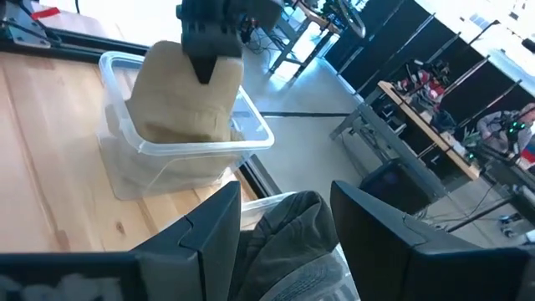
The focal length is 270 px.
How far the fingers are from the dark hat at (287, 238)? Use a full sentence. Right now, the dark hat at (287, 238) is 22.5 cm from the gripper tips.
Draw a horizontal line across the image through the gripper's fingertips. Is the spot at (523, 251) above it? No.
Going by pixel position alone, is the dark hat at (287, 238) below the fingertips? Yes.
